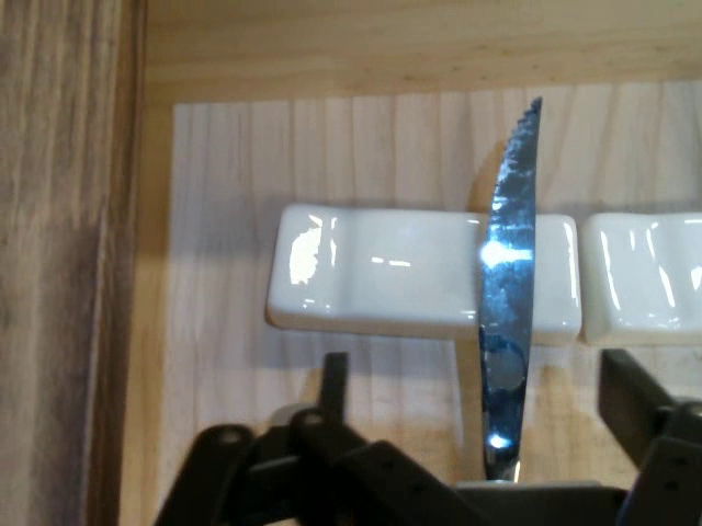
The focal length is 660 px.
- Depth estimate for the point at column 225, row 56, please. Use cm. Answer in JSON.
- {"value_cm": 23.4}
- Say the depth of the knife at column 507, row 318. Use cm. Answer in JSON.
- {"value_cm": 22.0}
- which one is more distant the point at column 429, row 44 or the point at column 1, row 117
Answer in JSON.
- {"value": "point at column 429, row 44"}
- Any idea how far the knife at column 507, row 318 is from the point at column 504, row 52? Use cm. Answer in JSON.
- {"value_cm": 9.4}
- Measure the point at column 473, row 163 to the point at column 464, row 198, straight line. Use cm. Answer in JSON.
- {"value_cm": 1.4}
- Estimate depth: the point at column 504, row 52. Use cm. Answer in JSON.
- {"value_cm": 23.4}
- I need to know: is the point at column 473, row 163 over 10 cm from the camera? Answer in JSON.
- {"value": true}
